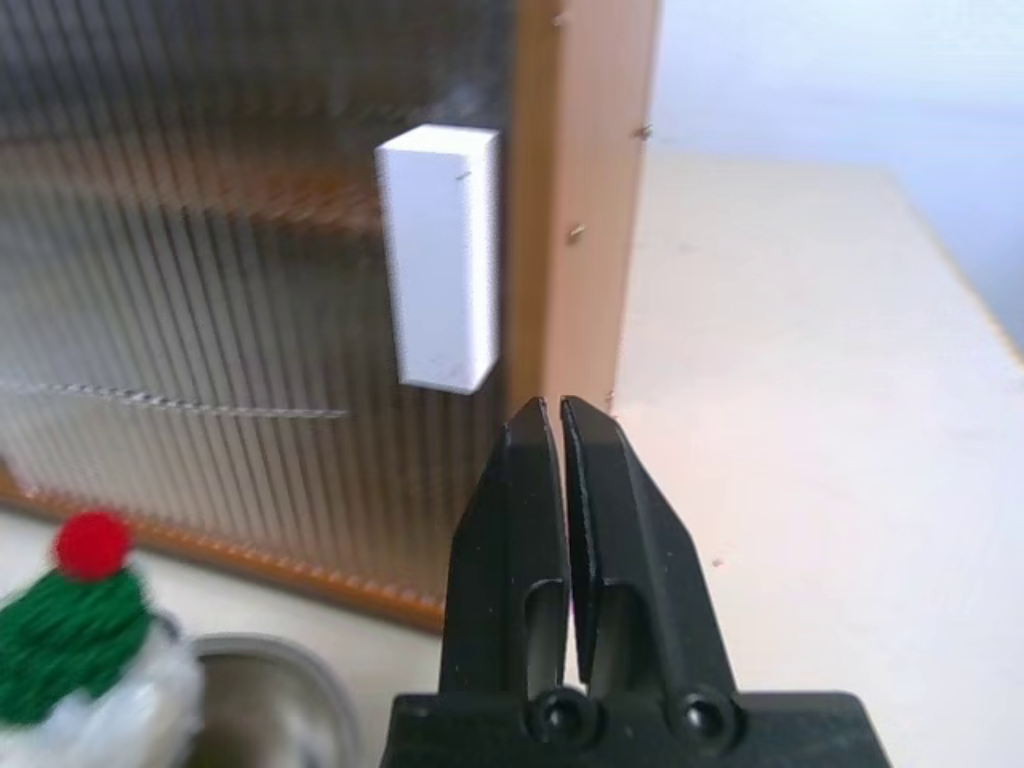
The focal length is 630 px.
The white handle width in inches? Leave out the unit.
1.0
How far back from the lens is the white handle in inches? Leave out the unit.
5.4
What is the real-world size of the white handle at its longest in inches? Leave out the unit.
2.4
